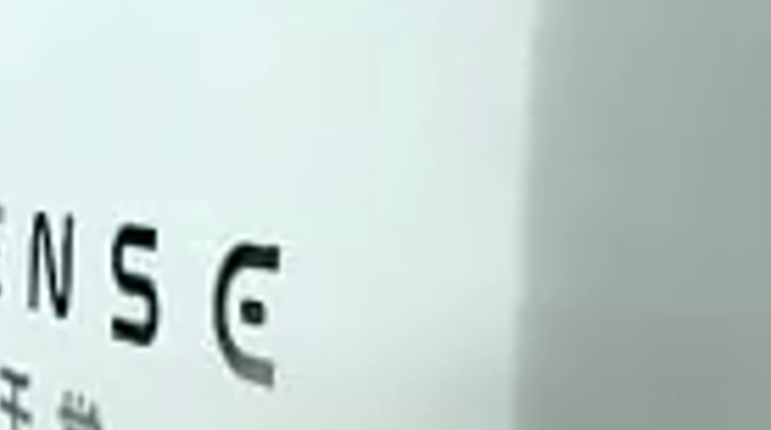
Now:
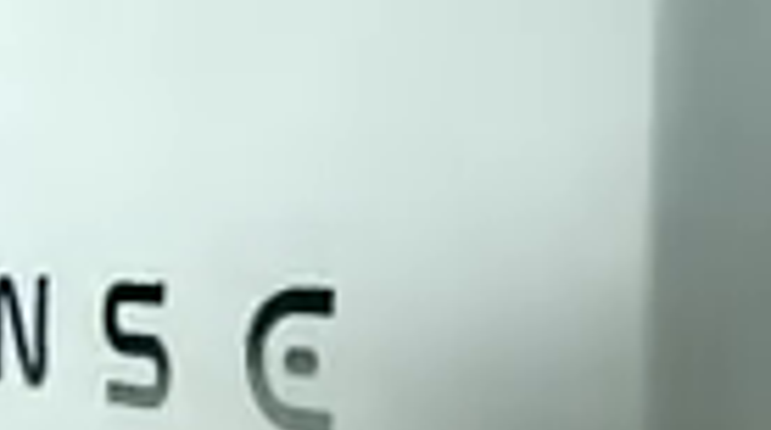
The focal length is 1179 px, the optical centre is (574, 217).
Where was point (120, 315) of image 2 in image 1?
moved
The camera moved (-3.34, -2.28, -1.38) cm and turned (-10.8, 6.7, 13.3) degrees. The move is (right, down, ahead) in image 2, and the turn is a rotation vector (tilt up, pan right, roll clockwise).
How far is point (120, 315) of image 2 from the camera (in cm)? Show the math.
Same point in image 1: it moved, so can't triangulate
Depth by eye ≈ 14.0 cm
